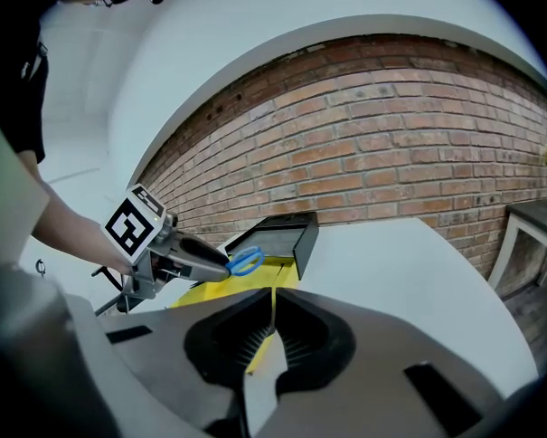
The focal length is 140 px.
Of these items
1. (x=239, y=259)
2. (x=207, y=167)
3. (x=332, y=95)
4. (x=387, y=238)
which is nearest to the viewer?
(x=239, y=259)

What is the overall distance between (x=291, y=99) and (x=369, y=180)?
39.7 cm

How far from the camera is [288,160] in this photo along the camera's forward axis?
48.6 centimetres

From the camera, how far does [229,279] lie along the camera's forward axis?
330mm

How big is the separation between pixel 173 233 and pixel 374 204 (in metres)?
0.565

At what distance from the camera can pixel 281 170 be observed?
1.681 feet

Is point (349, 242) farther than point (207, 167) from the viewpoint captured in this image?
No

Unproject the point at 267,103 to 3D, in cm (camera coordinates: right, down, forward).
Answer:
(-2.7, -44.7, 43.7)

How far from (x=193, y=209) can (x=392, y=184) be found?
103.9cm

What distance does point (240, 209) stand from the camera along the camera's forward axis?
660mm

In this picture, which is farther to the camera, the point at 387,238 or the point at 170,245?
the point at 387,238

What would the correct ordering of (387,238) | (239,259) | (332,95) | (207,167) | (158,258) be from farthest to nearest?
(207,167)
(332,95)
(387,238)
(239,259)
(158,258)

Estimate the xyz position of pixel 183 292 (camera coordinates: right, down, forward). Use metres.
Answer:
(-0.249, 0.204, 0.316)

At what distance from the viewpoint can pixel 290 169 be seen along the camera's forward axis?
1.625 feet

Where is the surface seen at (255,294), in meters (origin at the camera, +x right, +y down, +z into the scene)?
(-0.014, 0.056, 0.094)

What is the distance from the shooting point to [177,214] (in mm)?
939

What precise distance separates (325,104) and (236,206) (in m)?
0.568

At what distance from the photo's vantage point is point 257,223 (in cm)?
64.3

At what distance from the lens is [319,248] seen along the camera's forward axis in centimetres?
37.7

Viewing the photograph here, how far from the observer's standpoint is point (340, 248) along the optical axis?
1.140ft

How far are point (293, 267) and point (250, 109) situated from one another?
0.598 m

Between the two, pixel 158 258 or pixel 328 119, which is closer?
pixel 158 258

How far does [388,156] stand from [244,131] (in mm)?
550
